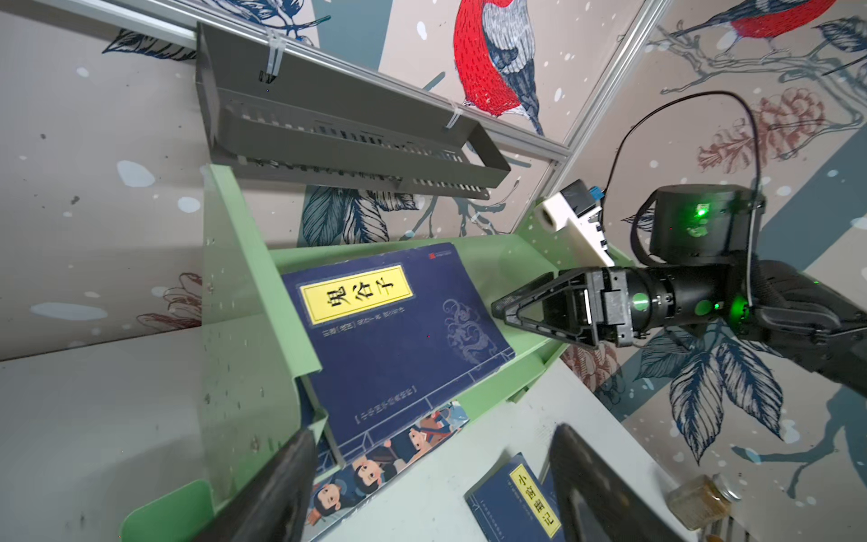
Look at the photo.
Seen from the wrist camera, the top navy book near (404, 335) is offset from the fingertips by 19 mm to the left.
With respect to the gripper tips, the lateral displacement of the cartoon-cover book near (341, 493) is 80 mm to the left.
Per the wrist feed, pointing the jaws at the cartoon-cover book near (341, 493) needs a move down.
Measured sideways from the fingers, the position of the yellow label near (344, 296) is 66 mm to the left.
The along-axis distance from the fingertips to the top navy book near (404, 335) works out to 136 mm.
